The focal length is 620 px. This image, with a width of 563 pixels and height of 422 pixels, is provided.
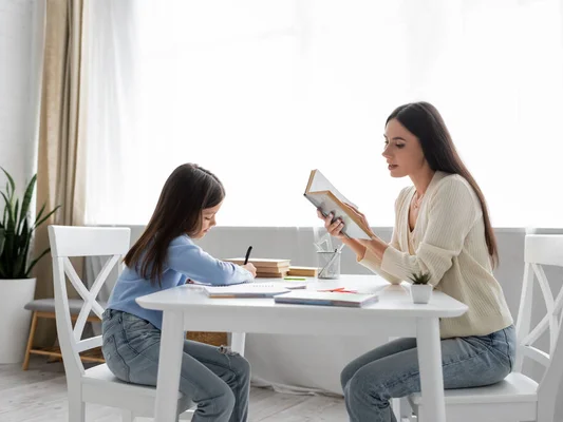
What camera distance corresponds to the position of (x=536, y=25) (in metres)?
2.50

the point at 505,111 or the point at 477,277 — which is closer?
the point at 477,277

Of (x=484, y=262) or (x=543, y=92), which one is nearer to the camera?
(x=484, y=262)

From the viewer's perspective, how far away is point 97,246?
1.90 metres

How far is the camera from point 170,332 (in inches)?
49.7

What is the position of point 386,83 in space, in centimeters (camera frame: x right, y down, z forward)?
(48, -59, 286)

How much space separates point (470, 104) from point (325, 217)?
1.27 meters

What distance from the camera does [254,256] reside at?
3.21m

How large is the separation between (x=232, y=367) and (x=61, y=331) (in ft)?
1.50

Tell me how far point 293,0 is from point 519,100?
128cm

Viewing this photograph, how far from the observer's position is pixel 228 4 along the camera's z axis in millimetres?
3410

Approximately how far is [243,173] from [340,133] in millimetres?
597

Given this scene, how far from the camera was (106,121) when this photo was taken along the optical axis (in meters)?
3.80

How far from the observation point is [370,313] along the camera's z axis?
117 centimetres

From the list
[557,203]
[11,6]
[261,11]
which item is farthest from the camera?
[11,6]

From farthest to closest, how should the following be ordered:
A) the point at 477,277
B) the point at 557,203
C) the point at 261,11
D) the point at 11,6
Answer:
the point at 11,6 → the point at 261,11 → the point at 557,203 → the point at 477,277

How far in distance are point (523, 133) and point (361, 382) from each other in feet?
5.10

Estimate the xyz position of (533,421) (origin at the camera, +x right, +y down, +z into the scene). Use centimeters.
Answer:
(57, 48, 139)

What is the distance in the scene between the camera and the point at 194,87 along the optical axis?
3.49 metres

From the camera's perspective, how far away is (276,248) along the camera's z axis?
311 centimetres

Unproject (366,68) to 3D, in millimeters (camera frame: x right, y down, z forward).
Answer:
(399, -676, 2915)

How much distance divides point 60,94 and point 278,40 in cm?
153

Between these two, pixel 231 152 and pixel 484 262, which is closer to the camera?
pixel 484 262
